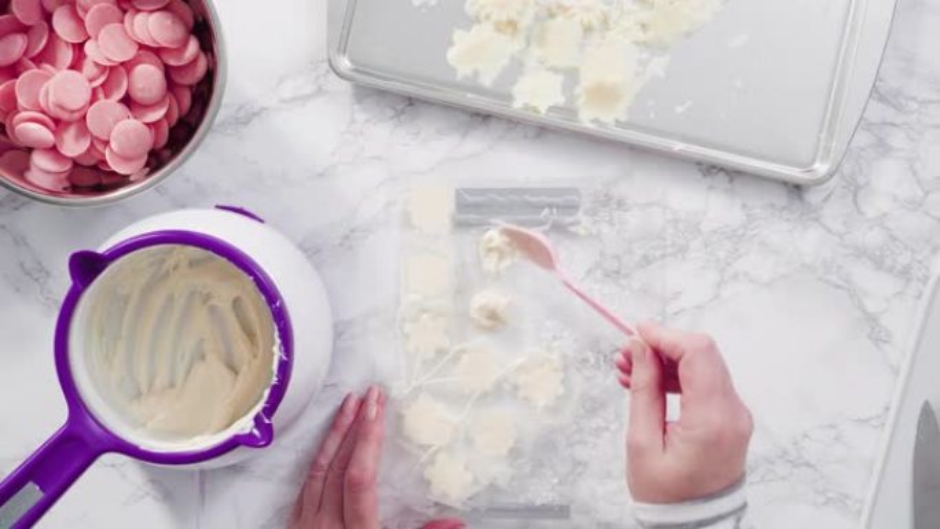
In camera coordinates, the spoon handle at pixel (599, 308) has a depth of 40in.
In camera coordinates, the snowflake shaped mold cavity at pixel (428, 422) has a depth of 40in.
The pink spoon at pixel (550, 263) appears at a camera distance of 40in.
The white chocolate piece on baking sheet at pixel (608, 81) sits 40in from the camera.
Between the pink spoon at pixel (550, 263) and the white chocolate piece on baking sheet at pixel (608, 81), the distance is 5in.
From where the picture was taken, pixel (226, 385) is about 38in away.
